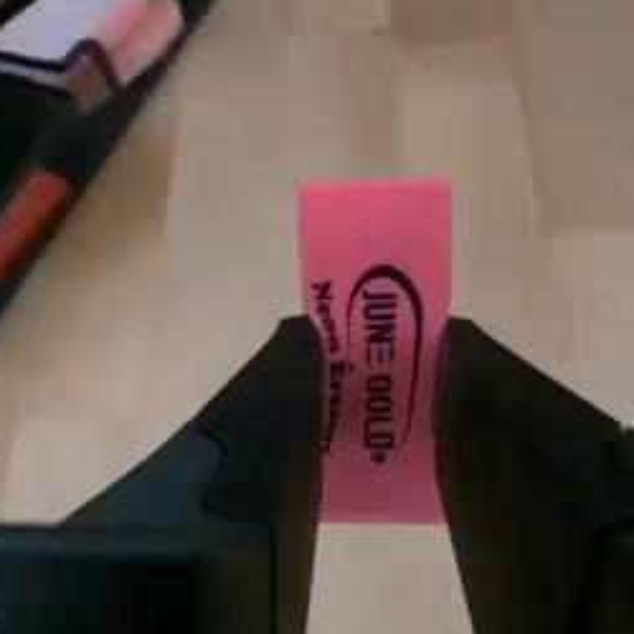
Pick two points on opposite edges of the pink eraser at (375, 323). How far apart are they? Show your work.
Real size ≈ 4.2 cm
Edges: (375, 181), (375, 521)
Size in pixels = 521 - 181 = 340 px
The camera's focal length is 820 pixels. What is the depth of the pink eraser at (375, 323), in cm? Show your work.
Depth = focal length × real size / size in pixels = 820 × 4.2 / 340 = 10.1 cm
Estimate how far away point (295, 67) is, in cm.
35.6
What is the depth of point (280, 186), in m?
0.32
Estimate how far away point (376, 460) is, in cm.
9.9
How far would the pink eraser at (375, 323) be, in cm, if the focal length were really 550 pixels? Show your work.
Depth = focal length × real size / size in pixels = 550 × 4.2 / 340 = 6.8 cm
